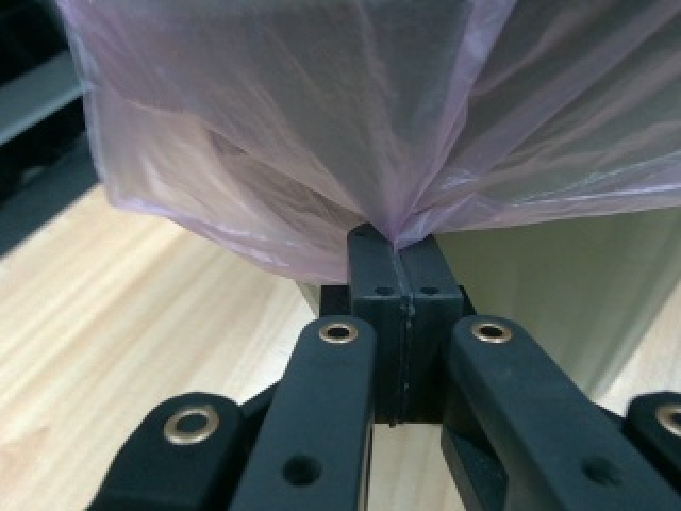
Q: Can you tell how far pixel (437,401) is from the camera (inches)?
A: 3.4 in
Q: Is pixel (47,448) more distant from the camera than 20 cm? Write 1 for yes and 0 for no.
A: 1
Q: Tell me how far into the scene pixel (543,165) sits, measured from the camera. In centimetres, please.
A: 9.0 cm
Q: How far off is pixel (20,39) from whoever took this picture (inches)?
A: 64.8 in
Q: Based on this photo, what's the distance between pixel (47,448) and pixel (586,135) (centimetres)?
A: 28.4 cm
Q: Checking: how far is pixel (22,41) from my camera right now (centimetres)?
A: 165.1 cm
